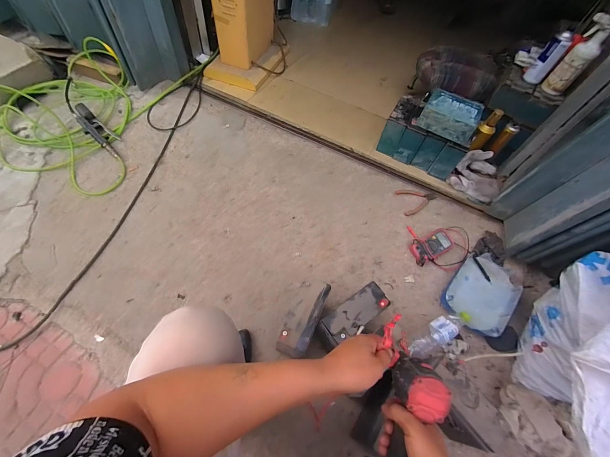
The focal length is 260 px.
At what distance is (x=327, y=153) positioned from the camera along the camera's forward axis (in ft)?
3.543

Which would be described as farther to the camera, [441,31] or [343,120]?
[441,31]

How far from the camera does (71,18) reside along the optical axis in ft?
3.869

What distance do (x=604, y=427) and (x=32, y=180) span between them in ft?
5.405

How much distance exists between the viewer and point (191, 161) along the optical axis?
1.045 metres

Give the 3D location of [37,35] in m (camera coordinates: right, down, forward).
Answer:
(-1.401, -1.009, 1.386)

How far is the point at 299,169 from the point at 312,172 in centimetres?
5.3

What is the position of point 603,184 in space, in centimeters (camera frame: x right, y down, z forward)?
(74.5, -11.0, 66.1)

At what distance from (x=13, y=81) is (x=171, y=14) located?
0.813 meters

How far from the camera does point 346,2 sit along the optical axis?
6.619ft

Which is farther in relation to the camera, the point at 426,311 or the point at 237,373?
the point at 426,311

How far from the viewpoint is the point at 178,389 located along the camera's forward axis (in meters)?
0.254

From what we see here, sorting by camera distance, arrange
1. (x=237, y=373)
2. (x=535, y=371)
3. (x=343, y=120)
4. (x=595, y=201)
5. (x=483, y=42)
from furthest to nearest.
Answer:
(x=483, y=42) > (x=343, y=120) > (x=535, y=371) > (x=595, y=201) > (x=237, y=373)

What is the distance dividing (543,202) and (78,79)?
196.0cm

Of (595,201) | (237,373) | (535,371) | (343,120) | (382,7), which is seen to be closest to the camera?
(237,373)

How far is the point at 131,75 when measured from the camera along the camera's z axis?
112.2cm

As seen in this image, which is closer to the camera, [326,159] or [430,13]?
[326,159]

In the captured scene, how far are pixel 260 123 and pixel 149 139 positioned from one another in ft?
1.515

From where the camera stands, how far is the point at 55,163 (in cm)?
101.8

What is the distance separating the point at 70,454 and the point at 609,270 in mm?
945

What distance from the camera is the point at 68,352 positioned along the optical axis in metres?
0.733

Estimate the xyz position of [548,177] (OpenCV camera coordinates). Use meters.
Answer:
(0.714, -0.149, 0.778)

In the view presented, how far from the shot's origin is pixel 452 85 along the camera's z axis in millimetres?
1071
